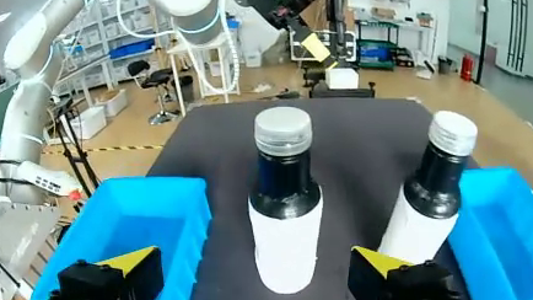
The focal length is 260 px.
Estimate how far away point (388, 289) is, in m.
0.07
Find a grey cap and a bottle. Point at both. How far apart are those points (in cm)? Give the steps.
Grey cap: pixel (283, 128), depth ≈ 16.9 cm
Bottle: pixel (424, 217), depth ≈ 18.7 cm
Offset across the image ≈ 14.0 cm
Depth offset = 18.7 - 16.9 = 1.8 cm
Distance = sqrt(offset across the image^2 + depth offset^2) = sqrt(14.0^2 + 1.8^2) = 14.1 cm
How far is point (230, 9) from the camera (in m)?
3.66
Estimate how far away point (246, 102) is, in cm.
71.5
